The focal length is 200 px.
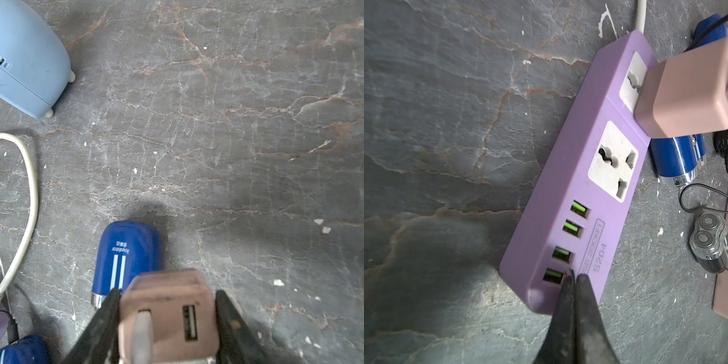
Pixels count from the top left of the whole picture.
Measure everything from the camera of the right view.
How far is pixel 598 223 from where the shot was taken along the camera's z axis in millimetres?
106

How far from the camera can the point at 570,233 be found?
10.0cm

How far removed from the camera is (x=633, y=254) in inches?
6.89

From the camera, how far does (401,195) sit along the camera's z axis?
0.091 metres

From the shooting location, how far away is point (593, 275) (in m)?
0.106

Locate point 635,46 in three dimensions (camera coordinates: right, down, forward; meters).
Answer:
(0.055, -0.078, 0.115)

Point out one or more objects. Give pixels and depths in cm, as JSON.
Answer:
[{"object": "purple power strip", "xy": [569, 195], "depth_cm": 9.6}]

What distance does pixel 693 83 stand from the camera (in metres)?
0.089

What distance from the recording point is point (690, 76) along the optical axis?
0.302 ft

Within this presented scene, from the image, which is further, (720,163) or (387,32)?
(720,163)

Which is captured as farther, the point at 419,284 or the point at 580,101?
the point at 580,101

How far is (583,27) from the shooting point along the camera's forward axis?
0.132 metres

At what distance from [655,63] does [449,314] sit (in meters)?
0.178

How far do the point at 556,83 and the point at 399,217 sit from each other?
0.101 m

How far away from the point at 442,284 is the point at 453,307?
0.012m

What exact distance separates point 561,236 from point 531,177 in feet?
0.127

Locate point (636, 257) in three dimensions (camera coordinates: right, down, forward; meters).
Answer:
(0.084, 0.064, 0.179)

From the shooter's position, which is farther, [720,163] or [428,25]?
[720,163]
